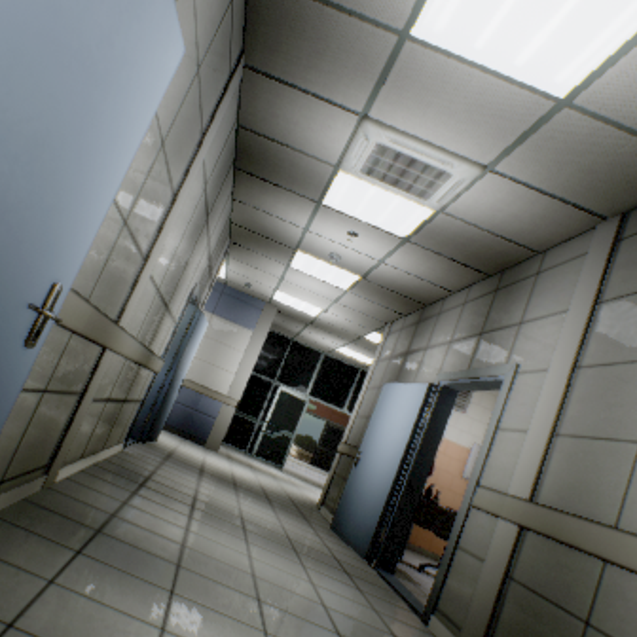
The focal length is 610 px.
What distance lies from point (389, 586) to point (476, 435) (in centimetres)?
501

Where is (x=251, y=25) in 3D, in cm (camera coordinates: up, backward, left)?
(194, -397, 46)

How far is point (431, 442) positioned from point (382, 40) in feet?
14.2

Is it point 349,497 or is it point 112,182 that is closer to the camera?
point 112,182

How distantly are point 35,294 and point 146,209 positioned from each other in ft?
6.10

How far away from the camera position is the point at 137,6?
5.46 feet

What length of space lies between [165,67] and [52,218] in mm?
733

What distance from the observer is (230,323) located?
41.8 feet

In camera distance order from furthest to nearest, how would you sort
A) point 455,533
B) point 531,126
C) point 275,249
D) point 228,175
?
point 275,249
point 228,175
point 455,533
point 531,126

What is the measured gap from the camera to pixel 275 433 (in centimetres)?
1566

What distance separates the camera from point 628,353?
3.90 meters

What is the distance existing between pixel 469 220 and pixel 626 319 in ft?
6.16

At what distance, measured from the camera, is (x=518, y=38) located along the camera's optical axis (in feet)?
10.9

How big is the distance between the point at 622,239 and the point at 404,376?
4170 mm

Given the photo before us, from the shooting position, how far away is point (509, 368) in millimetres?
5319

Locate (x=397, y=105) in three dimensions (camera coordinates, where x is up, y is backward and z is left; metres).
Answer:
(1.48, -4.27, -0.52)

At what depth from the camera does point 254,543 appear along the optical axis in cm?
502

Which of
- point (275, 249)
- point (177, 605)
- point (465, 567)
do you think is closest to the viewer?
point (177, 605)

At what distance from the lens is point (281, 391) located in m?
15.7

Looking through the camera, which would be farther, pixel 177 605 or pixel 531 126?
pixel 531 126

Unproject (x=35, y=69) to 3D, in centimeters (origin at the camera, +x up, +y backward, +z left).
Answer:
(56, -130, 64)

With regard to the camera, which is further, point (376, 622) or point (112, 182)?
point (376, 622)

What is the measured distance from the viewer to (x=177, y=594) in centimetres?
295
